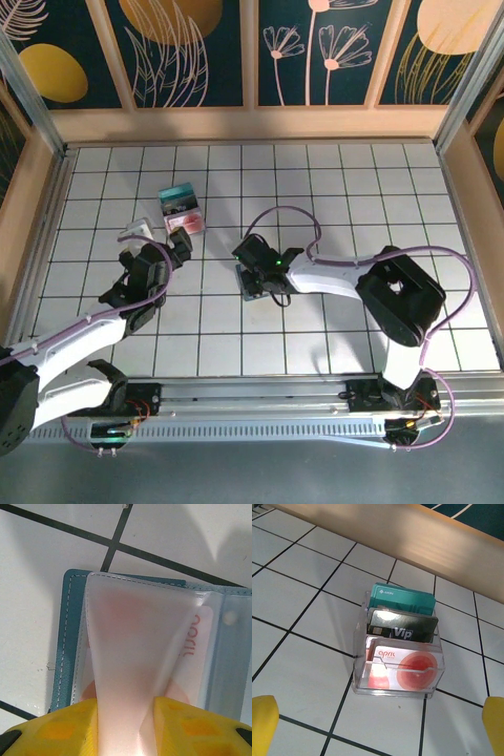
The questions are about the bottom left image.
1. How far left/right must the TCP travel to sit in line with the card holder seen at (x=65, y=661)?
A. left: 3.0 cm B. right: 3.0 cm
A.
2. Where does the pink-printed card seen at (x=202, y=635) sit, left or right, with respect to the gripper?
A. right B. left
A.
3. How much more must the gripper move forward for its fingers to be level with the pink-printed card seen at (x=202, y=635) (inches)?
0.7 in
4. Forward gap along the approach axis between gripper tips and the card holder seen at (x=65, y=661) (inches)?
0.7 in
